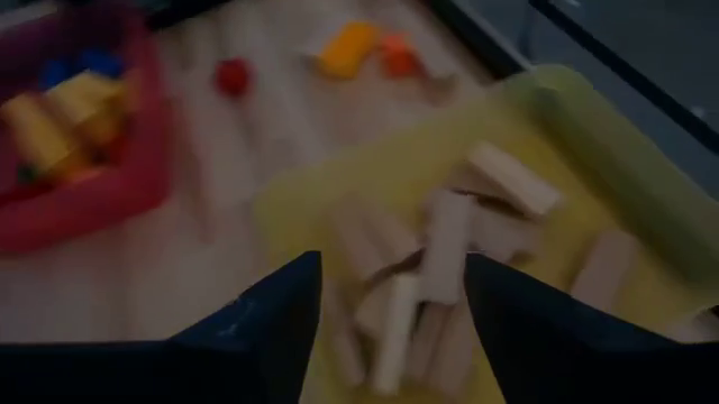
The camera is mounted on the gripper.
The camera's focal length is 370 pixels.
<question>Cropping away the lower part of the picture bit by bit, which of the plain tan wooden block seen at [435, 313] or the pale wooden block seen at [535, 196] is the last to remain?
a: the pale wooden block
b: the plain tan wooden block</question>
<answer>a</answer>
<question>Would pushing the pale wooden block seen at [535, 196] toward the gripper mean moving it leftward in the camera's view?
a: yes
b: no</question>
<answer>a</answer>
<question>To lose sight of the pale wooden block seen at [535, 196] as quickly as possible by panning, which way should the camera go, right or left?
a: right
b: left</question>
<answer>b</answer>
